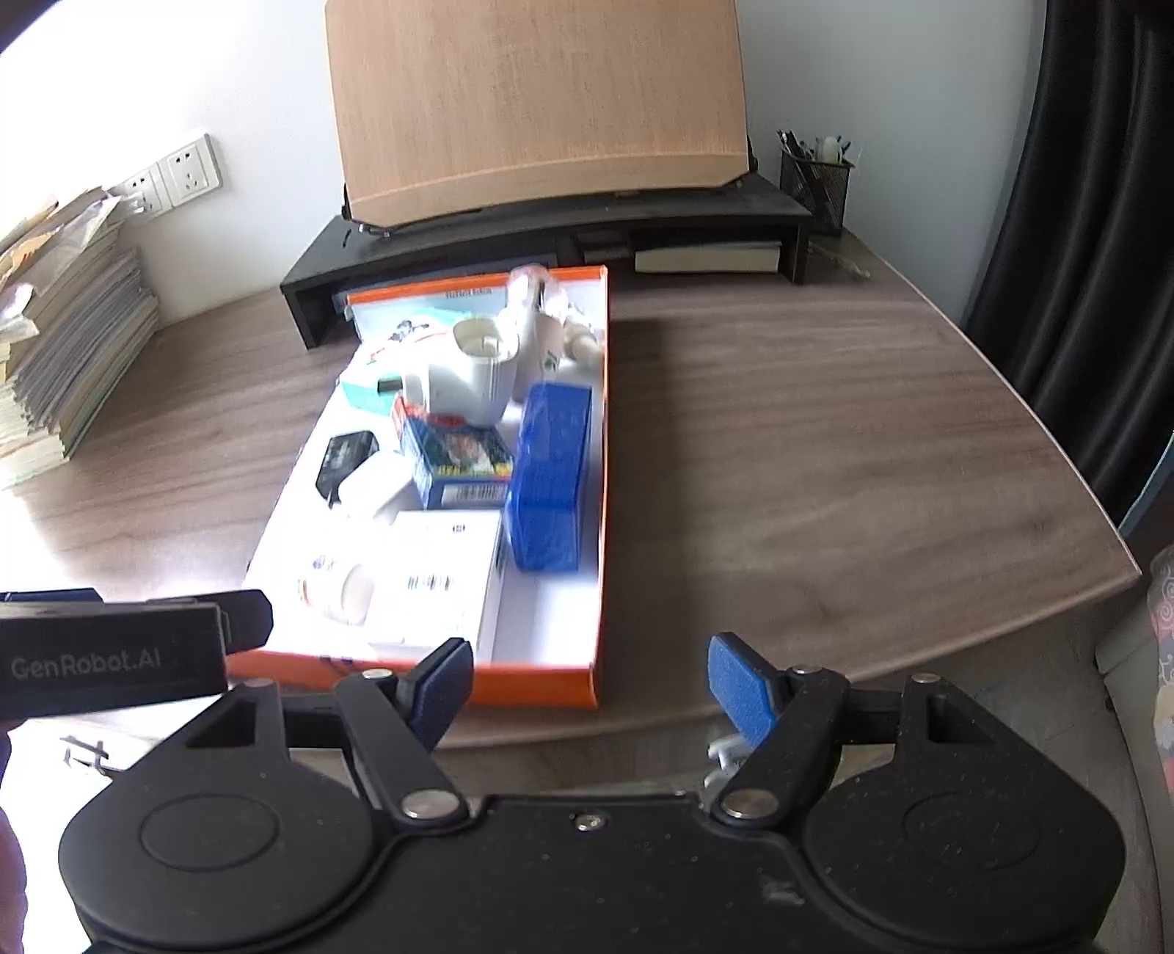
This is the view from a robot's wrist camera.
How long does the blue case located at (x=554, y=470) measure from end to end?
A) 0.101m B) 0.202m C) 0.405m
-> A
